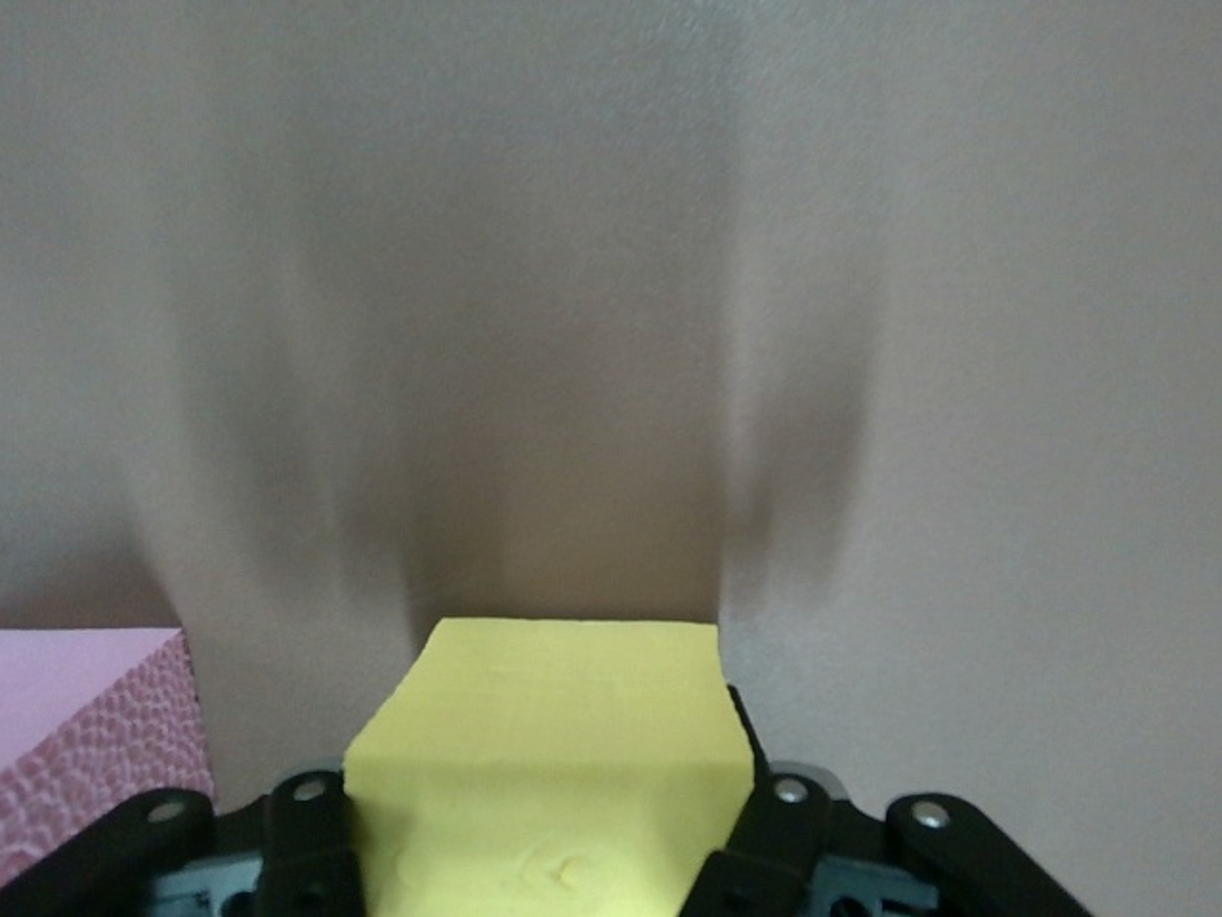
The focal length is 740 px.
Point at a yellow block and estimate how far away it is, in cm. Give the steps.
Position in the image: (554, 768)
Endpoints: (346, 767), (751, 767)
Size in pixels = 751 - 346 = 405 px
Actual size ≈ 6.2 cm
Depth = focal length × actual size / size in pixels = 740 × 6.2 / 405 = 11.3 cm
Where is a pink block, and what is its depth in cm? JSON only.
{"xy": [100, 707], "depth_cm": 14.6}
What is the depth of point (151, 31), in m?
0.139
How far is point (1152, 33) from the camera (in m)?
0.133
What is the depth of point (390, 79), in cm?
13.9
